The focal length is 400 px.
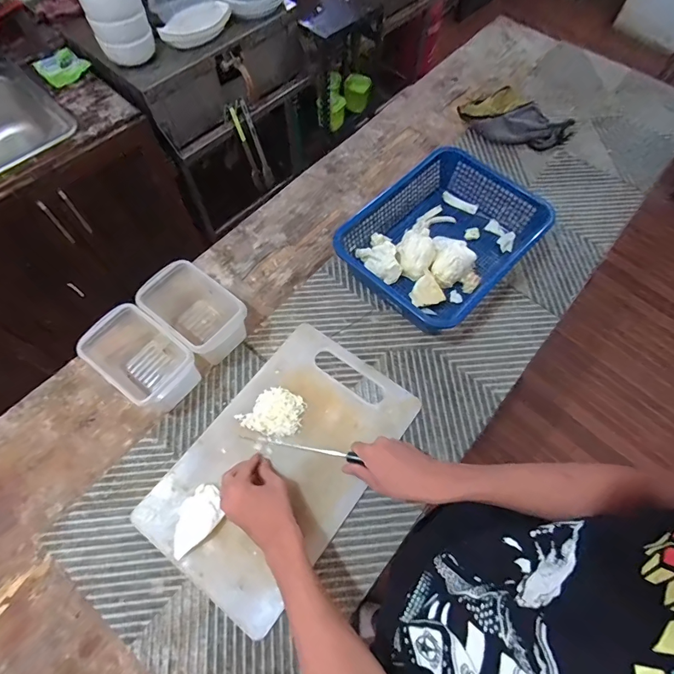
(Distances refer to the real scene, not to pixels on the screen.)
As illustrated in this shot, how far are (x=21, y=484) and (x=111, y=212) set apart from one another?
0.830 meters

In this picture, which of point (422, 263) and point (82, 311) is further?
point (82, 311)

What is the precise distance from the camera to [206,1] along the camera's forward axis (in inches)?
43.54

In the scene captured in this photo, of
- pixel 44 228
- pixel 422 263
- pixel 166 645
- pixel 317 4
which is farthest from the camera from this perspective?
pixel 317 4

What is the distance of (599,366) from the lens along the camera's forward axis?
1.697 meters

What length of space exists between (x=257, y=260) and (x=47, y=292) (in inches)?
33.69

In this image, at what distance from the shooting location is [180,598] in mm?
527

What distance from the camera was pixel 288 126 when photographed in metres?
1.516

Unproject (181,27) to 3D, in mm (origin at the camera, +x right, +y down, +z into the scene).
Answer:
(-419, -832, 1119)

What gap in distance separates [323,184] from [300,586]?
72.2cm

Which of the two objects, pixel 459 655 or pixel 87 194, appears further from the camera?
pixel 87 194

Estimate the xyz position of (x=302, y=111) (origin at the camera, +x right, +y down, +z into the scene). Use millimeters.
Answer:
(-121, -794, 1453)

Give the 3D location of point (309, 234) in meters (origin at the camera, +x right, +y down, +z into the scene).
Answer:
(-0.054, -0.201, 0.800)

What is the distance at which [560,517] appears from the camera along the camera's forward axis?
43.4 centimetres

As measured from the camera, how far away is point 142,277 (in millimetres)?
1356

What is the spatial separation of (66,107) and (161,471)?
104.6cm

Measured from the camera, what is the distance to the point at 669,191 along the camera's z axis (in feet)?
6.474

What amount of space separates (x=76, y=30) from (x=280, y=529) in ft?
5.047

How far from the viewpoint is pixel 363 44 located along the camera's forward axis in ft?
5.002

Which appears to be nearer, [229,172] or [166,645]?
[166,645]

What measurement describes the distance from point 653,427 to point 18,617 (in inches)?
79.62

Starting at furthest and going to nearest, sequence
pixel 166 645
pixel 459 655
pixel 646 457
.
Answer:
1. pixel 646 457
2. pixel 166 645
3. pixel 459 655

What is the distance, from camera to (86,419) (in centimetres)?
64.1
